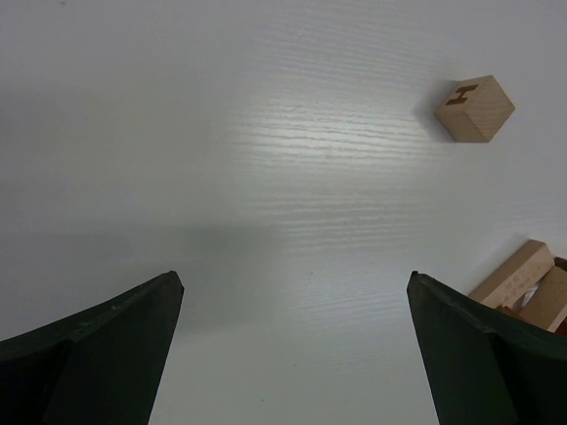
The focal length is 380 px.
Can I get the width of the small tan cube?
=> approximately 3.8 centimetres
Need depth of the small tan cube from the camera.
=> approximately 23.1 centimetres
